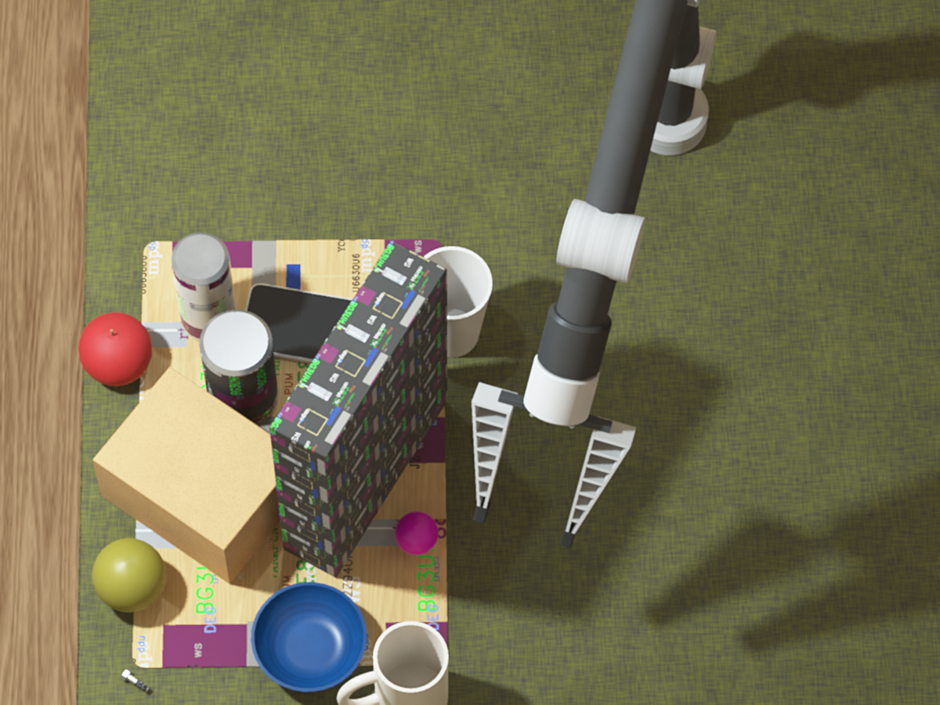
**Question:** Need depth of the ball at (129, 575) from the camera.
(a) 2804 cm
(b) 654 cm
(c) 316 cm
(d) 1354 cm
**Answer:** (c)

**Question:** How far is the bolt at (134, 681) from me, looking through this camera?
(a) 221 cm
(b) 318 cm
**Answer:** (b)

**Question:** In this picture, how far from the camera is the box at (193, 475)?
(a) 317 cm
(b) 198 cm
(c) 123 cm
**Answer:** (a)

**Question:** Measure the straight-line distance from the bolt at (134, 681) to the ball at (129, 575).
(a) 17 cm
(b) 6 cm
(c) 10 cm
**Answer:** (c)

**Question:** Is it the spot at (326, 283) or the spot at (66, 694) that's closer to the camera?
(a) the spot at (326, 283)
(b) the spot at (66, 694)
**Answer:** (a)

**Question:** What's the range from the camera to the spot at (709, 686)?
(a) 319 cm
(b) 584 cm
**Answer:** (a)

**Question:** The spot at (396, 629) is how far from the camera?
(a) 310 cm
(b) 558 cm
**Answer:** (a)

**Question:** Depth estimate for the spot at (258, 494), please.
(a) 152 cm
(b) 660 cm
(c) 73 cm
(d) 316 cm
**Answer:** (d)

